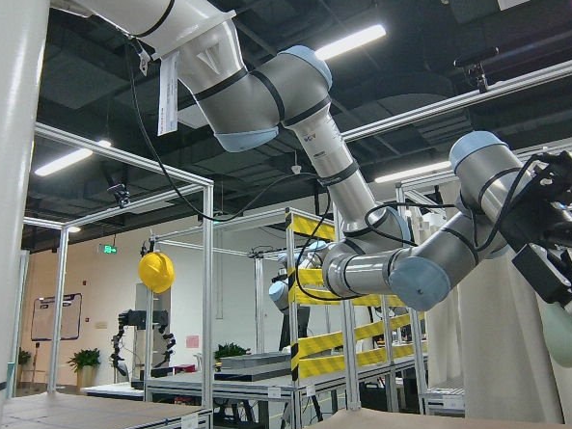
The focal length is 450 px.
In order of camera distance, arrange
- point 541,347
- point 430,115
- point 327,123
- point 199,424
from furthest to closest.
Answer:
point 199,424, point 541,347, point 430,115, point 327,123

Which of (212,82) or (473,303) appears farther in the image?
(473,303)

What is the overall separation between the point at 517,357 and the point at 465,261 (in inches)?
49.55

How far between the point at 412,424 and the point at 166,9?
113.7 cm

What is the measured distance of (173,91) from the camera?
75.0cm

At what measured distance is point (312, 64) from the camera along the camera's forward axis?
2.850ft

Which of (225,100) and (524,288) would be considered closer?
(225,100)

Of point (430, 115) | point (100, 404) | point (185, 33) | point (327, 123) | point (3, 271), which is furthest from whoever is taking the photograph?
point (100, 404)

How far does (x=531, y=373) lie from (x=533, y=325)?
0.571ft

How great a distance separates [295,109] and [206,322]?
120.8 centimetres

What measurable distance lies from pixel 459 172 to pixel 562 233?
0.17 meters

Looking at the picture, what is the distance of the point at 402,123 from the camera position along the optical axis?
1454 mm

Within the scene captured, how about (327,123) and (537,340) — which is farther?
(537,340)

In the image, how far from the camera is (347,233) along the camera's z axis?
3.226 feet

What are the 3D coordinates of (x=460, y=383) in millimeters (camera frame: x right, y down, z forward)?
(813, 787, 2091)

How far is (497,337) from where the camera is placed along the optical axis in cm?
170.0

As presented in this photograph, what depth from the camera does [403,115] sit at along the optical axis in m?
1.45

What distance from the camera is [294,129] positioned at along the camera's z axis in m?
0.92

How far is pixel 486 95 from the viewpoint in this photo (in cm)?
130.1

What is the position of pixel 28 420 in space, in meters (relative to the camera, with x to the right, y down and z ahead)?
(-0.925, 0.742, 1.606)

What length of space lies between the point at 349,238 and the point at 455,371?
1548 mm

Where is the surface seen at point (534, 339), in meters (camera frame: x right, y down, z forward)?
(0.875, 0.441, 1.574)

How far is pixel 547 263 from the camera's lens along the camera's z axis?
449 millimetres
